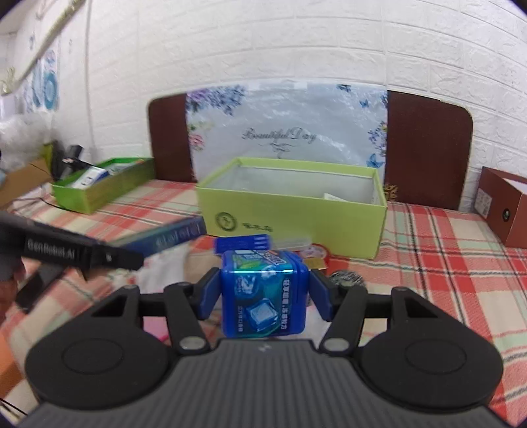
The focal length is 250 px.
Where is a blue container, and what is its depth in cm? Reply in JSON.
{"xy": [264, 284], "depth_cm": 11.7}
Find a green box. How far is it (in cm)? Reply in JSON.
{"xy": [273, 197], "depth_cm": 32.6}
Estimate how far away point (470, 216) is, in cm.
39.7
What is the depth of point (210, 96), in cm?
54.2
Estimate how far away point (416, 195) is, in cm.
47.1
